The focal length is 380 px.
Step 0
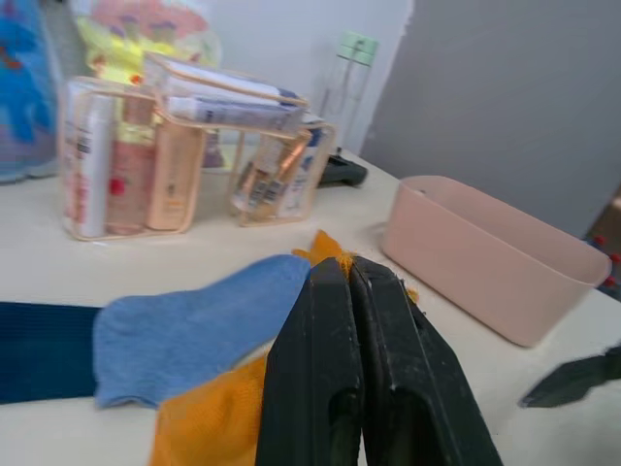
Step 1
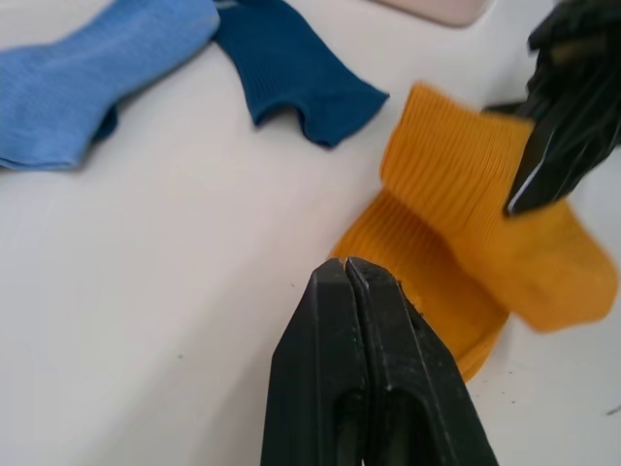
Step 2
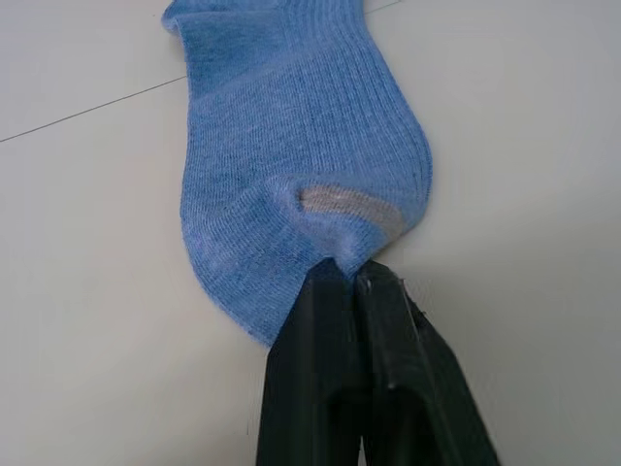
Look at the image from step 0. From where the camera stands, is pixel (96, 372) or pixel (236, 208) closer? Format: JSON {"result": "pixel (96, 372)"}
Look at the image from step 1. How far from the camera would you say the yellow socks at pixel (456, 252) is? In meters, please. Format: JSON {"result_m": 0.142}
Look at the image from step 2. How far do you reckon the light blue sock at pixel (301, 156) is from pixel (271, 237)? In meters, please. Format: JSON {"result_m": 0.030}
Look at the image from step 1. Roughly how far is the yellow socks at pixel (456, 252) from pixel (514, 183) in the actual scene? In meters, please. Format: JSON {"result_m": 0.031}
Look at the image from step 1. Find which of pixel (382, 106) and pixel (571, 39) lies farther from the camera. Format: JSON {"result": "pixel (382, 106)"}
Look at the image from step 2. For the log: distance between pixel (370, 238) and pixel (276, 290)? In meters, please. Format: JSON {"result_m": 0.027}
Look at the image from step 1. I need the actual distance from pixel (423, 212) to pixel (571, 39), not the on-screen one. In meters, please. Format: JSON {"result_m": 0.104}
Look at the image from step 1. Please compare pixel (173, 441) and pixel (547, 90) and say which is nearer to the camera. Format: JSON {"result": "pixel (173, 441)"}
